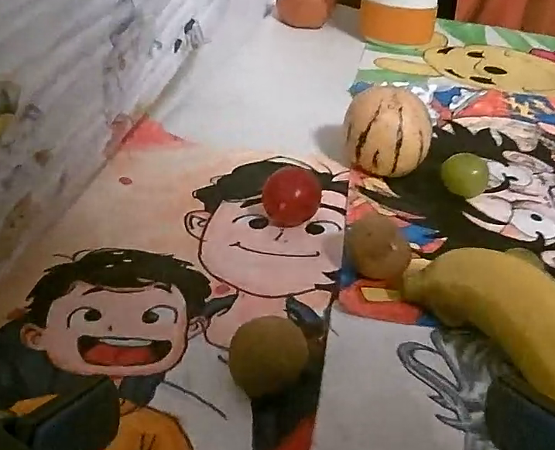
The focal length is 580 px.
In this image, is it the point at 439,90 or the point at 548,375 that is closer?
the point at 548,375

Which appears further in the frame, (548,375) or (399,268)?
(399,268)

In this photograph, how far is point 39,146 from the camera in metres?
0.203

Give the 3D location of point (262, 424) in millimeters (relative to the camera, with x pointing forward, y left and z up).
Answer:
(183, 5, -67)

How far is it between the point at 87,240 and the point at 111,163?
2.43 inches

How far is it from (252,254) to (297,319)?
1.89 inches

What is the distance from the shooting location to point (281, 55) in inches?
20.48

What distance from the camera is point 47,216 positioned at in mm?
228

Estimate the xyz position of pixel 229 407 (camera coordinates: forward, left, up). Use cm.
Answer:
(18.9, 1.7, -6.2)

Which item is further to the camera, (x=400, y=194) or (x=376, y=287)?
(x=400, y=194)

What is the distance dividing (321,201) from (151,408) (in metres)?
0.140

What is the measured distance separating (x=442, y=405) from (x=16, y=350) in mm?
157

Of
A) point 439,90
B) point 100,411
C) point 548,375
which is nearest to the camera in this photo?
point 100,411

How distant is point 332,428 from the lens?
0.176 metres

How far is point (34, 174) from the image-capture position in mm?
203

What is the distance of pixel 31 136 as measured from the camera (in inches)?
7.71

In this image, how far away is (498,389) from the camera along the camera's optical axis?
0.127 m

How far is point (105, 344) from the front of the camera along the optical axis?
209 mm

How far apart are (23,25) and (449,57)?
470 mm

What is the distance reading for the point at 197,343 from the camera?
215mm

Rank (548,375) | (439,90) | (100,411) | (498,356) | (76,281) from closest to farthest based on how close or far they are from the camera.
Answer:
(100,411), (548,375), (498,356), (76,281), (439,90)

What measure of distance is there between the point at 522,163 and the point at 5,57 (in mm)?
317

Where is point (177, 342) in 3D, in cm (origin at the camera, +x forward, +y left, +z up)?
(21.5, 3.8, -4.5)
